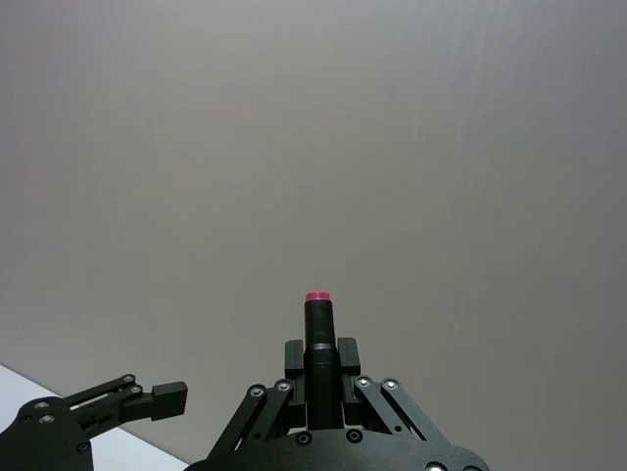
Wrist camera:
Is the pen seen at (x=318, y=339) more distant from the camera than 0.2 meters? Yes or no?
no
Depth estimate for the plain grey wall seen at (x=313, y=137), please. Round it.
0.37 meters from the camera.
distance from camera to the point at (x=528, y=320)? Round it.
The depth is 0.29 meters.
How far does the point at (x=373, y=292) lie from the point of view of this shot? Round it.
Approximately 0.34 meters.
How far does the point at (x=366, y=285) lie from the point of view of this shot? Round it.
0.35 meters or so.
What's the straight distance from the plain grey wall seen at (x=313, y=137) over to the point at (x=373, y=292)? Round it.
Approximately 0.16 meters.
